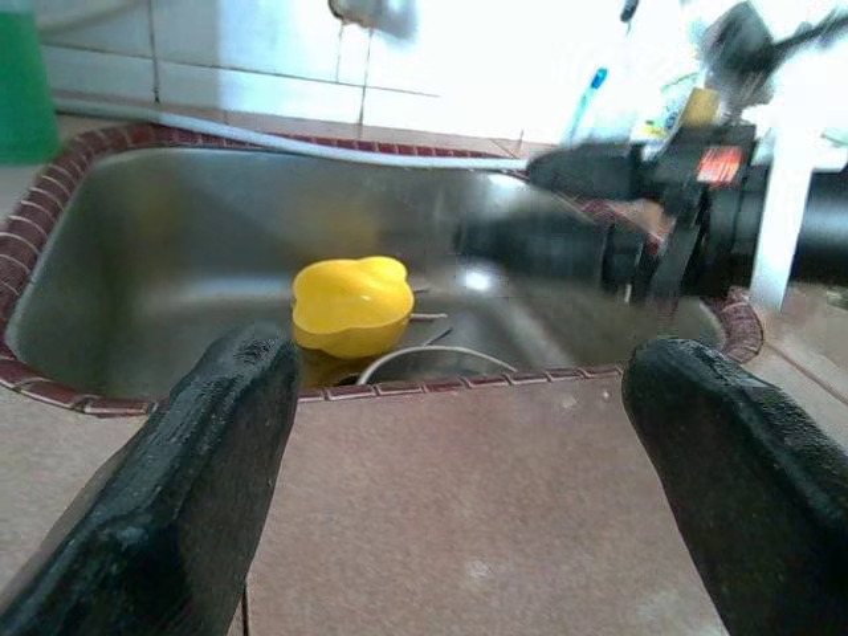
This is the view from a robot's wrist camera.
**Question:** How wide does the yellow bowl at column 353, row 302 measure?
A) 4.2 in
B) 15.2 in
C) 8.0 in
D) 28.8 in
**Answer:** A) 4.2 in

**Question:** Report the depth value at the yellow bowl at column 353, row 302.
A) 18.6 in
B) 8.6 in
C) 4.0 in
**Answer:** A) 18.6 in

